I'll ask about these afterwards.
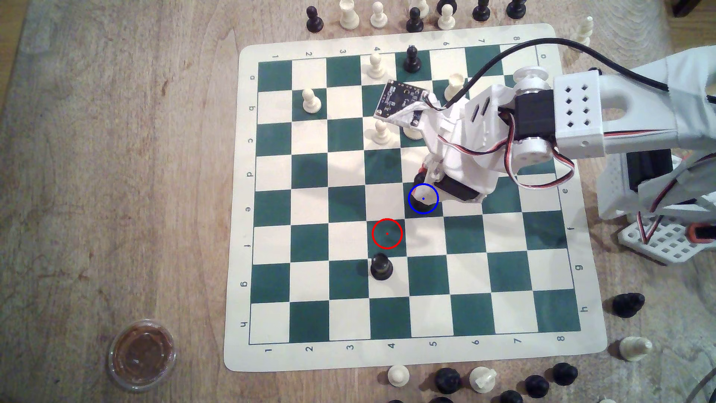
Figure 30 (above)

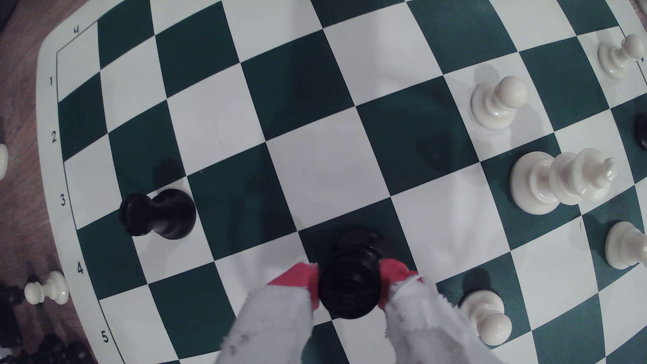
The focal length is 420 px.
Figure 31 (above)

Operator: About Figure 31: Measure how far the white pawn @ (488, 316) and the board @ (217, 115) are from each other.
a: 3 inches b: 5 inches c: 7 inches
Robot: b
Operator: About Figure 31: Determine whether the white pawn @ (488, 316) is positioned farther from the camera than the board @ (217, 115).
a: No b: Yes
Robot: a
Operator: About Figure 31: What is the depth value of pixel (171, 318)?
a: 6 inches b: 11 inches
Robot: a
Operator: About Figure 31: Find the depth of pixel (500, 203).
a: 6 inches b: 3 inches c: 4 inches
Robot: a
